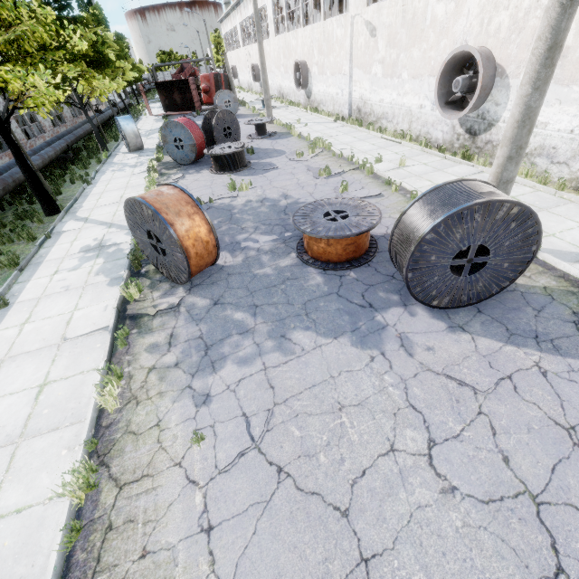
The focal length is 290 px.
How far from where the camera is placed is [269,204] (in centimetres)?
1001

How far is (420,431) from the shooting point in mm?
3752

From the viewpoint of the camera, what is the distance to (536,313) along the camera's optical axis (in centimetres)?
507

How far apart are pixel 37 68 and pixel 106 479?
13.3 meters

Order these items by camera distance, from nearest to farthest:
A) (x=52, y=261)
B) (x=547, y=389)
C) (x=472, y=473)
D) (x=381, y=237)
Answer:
(x=472, y=473), (x=547, y=389), (x=381, y=237), (x=52, y=261)

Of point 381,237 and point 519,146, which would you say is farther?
point 381,237

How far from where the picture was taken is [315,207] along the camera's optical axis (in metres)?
7.33

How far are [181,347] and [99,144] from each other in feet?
69.9

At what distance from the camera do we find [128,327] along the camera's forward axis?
5.89m

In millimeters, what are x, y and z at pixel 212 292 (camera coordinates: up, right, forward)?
(-71, -1739, 6508)

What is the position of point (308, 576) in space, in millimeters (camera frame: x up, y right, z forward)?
(-2806, 181, 2828)

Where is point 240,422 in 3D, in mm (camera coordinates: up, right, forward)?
(-1863, -693, 4070)

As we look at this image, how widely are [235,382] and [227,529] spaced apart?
1860 mm

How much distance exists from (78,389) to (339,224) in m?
5.85

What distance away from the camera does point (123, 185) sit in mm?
13562

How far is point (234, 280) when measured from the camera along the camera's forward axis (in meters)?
6.79

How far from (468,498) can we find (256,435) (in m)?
2.53

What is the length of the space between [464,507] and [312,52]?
27.5 metres

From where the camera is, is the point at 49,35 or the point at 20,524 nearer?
the point at 20,524

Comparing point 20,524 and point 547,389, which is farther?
point 547,389

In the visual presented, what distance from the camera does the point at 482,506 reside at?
3.10 metres

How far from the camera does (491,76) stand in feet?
31.7

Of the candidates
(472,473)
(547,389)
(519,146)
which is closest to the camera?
(472,473)
